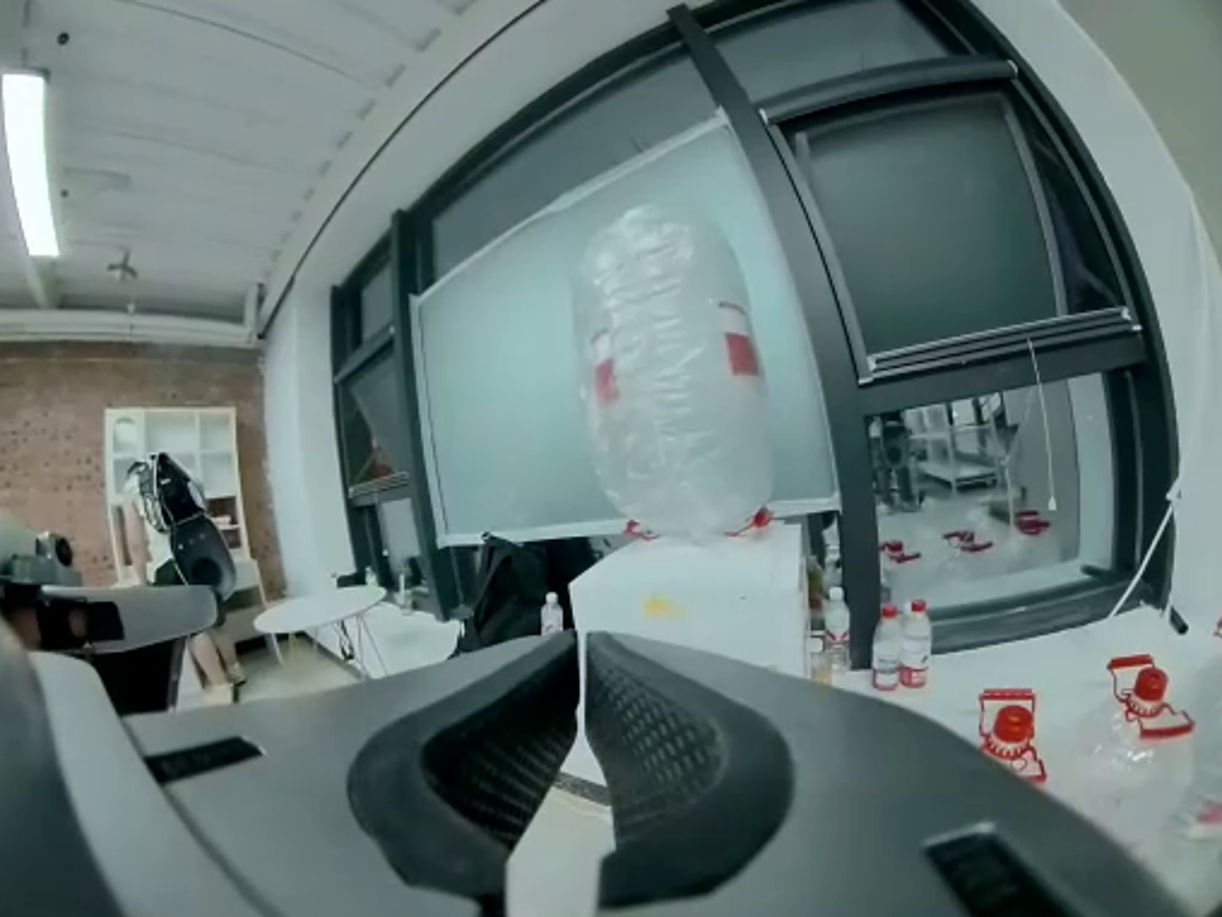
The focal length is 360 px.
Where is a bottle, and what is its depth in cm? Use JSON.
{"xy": [669, 374], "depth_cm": 46.5}
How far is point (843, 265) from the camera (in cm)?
83.5
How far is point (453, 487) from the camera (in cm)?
177.4
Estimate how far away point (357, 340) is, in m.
2.49
